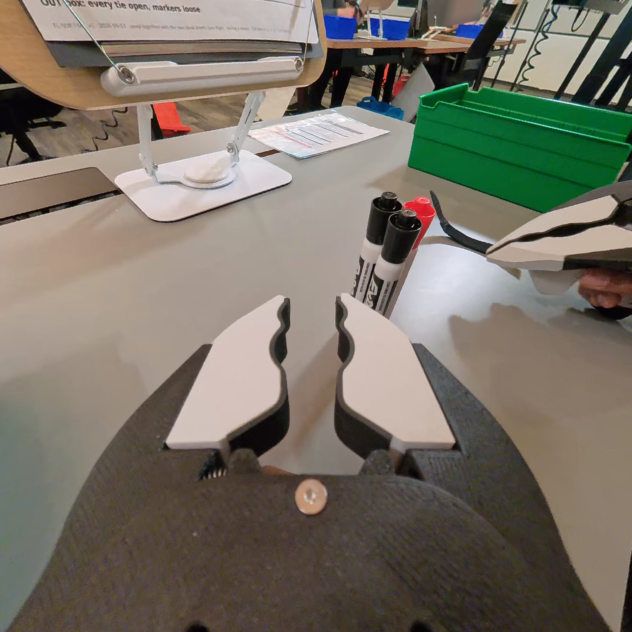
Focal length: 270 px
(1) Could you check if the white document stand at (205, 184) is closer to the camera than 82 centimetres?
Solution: Yep.
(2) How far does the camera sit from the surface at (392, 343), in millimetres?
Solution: About 94 millimetres.
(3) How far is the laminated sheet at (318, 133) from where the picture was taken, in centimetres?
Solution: About 58.7 centimetres.
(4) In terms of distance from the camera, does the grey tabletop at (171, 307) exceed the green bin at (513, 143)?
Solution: Nope.
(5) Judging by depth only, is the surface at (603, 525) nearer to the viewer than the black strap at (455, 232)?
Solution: Yep.
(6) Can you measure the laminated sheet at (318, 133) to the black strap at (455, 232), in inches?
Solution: About 16.8 inches.
